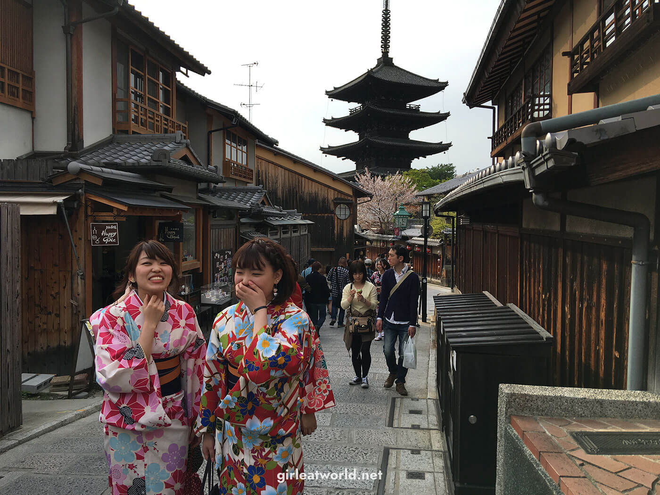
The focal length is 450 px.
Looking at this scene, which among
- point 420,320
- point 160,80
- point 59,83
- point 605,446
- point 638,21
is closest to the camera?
point 605,446

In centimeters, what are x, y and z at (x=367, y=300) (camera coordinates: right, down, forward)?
(54, 76, 644)

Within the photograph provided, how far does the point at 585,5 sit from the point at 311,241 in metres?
19.5

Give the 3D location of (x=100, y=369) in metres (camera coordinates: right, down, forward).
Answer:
(-1.32, 0.70, 2.60)

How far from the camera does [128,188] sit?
835 cm

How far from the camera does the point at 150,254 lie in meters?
2.87

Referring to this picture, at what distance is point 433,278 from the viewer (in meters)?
30.3

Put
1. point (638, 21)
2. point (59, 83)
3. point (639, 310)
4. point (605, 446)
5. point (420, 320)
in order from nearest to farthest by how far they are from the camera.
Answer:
1. point (605, 446)
2. point (639, 310)
3. point (638, 21)
4. point (59, 83)
5. point (420, 320)

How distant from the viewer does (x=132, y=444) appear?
2.69m

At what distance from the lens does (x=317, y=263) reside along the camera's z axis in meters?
9.63

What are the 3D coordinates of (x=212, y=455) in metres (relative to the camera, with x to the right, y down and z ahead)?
(-0.70, 1.24, 2.68)

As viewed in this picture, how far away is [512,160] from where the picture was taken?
3793 mm

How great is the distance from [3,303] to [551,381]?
227 inches

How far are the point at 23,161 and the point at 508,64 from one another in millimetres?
9460

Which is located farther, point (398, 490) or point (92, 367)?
point (92, 367)

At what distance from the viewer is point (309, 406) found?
2.69m

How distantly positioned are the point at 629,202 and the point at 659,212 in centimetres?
45

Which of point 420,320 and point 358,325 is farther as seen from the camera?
point 420,320

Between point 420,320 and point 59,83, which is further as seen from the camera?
point 420,320

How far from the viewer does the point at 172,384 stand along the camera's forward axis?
9.23ft

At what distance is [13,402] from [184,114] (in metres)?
11.0

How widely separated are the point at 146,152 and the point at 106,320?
6.76 metres

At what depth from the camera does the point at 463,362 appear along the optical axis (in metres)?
3.67
